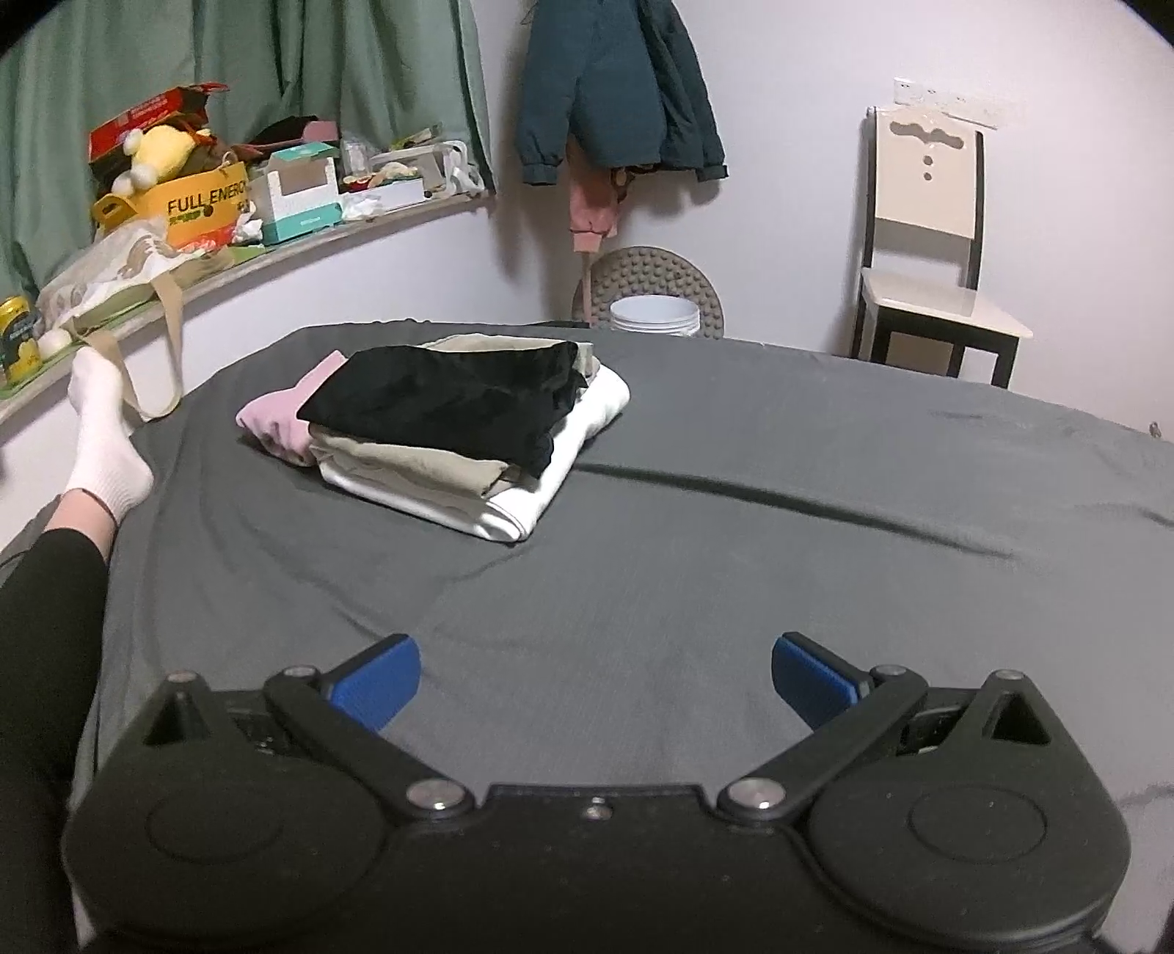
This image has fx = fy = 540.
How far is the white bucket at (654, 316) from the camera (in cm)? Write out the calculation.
Physical span ~ 24.5 cm
Edges: (609, 310), (701, 318)
Span in pixels = sqrt((701 - 609)**2 + (318 - 310)**2) = 92 px
Depth = focal length * physical span / span in pixels = 540 * 24.5 / 92 = 143.8 cm
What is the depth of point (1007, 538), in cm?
31.3
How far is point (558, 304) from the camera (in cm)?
168.8
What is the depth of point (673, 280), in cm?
157.9
